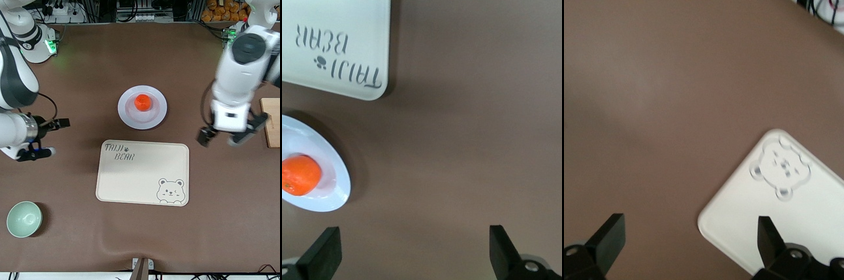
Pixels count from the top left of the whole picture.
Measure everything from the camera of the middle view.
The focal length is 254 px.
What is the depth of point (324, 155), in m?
0.44
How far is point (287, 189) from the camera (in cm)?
44.7
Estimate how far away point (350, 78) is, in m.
0.36
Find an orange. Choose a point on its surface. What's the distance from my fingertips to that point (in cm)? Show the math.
Where the fingertips would meet: at (415, 229), depth ≈ 16.4 cm
Orange: at (297, 174), depth ≈ 43.4 cm
Forward = object depth - fingertip depth = 43.4 - 16.4 = 27.0 cm
Right of the fingertips ≈ -22.1 cm
Down from the fingertips ≈ 0.4 cm
Total distance = sqrt(forward^2 + right^2 + down^2) = sqrt(27.0^2 + (-22.1)^2 + 0.4^2) = 34.9 cm
